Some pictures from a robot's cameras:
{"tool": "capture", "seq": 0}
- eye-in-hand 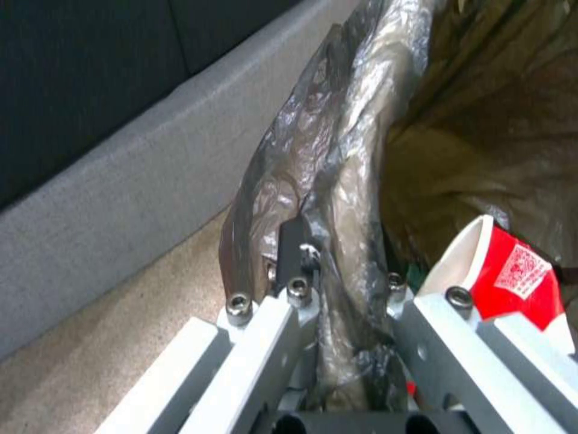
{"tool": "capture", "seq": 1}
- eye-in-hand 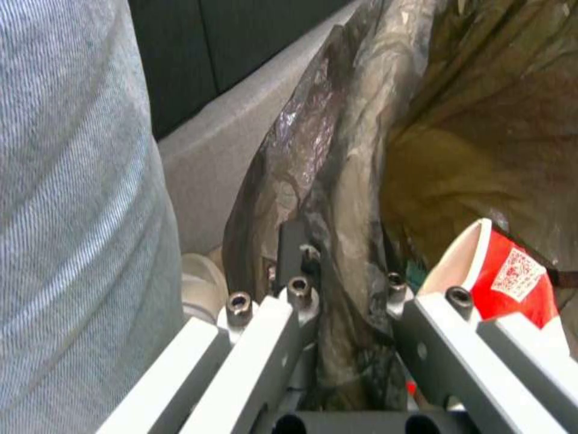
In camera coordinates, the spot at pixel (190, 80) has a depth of 15 inches.
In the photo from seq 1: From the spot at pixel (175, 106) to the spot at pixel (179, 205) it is 4 inches.
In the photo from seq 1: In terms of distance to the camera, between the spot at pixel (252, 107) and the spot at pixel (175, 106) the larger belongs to the spot at pixel (252, 107).
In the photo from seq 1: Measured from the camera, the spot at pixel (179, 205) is 17 inches away.
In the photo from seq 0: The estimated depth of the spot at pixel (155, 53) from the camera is 14 inches.
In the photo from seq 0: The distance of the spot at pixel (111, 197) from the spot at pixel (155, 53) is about 6 inches.
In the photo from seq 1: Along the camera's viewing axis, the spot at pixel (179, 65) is 14 inches out.
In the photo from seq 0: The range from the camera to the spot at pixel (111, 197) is 15 inches.
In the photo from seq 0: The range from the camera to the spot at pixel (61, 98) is 12 inches.
